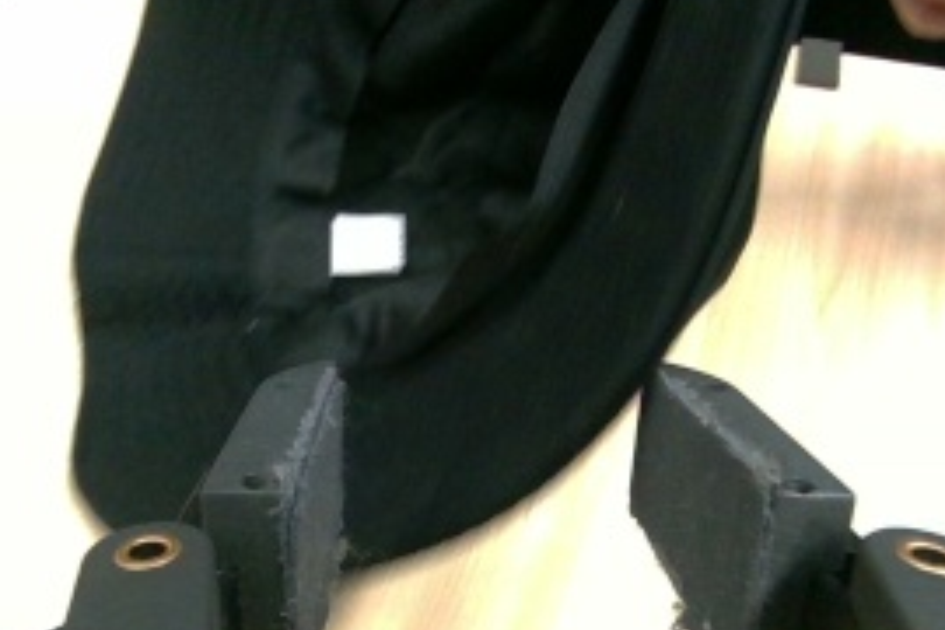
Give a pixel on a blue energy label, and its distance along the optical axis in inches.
This image doesn't seem to have a blue energy label in it.
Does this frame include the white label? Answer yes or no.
Yes.
